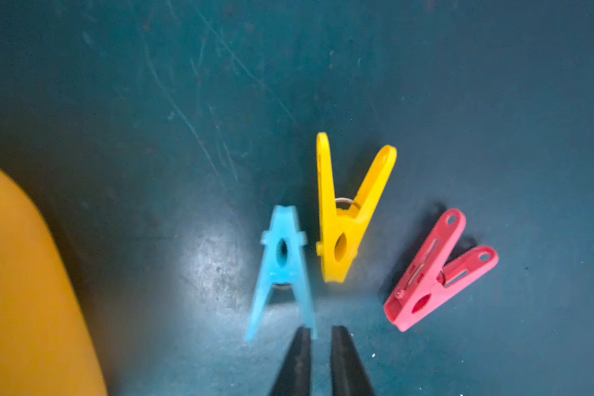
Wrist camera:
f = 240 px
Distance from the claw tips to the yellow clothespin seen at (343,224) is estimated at 5 cm.
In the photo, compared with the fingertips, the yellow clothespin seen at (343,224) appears higher.
